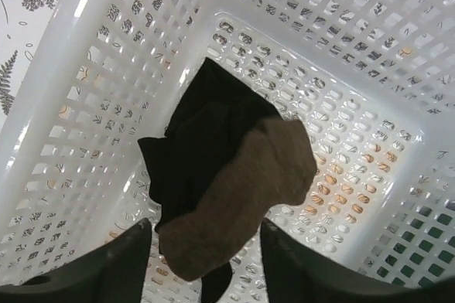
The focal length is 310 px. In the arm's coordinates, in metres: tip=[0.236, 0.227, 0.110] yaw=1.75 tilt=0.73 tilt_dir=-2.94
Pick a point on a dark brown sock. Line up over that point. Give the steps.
Dark brown sock: at (271, 171)
Spot straight below the gripper: (206, 206)
Gap right in the image ≈ 0.042 m
Gap up in the image ≈ 0.022 m
Image right, in the arm's axes = (cos(yaw), sin(yaw)) = (cos(1.75), sin(1.75)) = (-0.178, 0.984)
Image up, in the arm's axes = (-sin(yaw), cos(yaw)) = (-0.984, -0.178)
Move = gap right · image right + gap up · image up = 0.042 · (-0.178, 0.984) + 0.022 · (-0.984, -0.178) = (-0.029, 0.037) m
Goal = tip + move = (0.236, 0.227) + (-0.029, 0.037) = (0.207, 0.264) m
Distance to move = √((-0.029)² + 0.037²) = 0.047 m
Lined up to begin with (within 0.02 m)? 0.047 ≥ 0.02, so no
